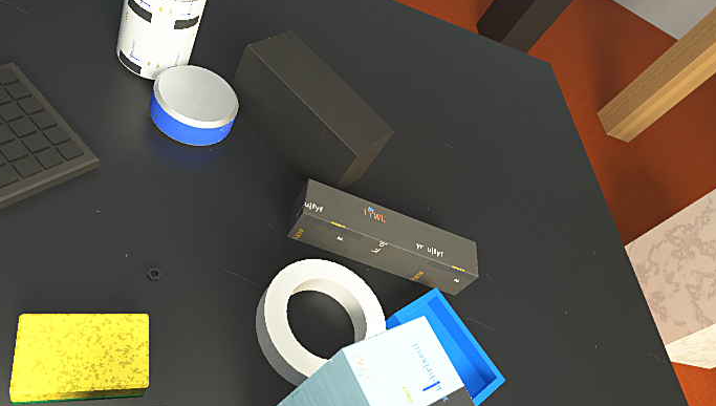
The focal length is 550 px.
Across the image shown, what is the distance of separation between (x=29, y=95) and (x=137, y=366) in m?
0.270

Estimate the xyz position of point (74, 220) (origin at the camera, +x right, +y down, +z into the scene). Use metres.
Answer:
(-0.235, 0.015, 0.442)

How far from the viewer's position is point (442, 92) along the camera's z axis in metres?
0.808

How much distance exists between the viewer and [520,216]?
28.31 inches

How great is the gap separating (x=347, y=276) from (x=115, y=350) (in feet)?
0.691

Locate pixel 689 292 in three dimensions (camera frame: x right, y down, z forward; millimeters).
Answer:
(929, 250, 1591)

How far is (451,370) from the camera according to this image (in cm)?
31.1

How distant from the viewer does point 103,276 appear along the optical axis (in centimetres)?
42.7

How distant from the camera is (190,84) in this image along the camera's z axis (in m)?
0.541

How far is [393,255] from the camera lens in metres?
0.540

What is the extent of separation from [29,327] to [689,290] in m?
1.696

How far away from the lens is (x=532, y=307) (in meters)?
0.630

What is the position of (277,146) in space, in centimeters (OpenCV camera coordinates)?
(-8.7, -6.1, 58.2)

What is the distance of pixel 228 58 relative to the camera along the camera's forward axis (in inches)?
25.28

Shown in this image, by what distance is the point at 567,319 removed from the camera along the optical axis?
2.119ft

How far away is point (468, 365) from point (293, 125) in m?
0.294

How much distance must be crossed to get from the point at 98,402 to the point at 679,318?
1.648 meters

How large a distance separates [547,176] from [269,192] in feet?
1.443
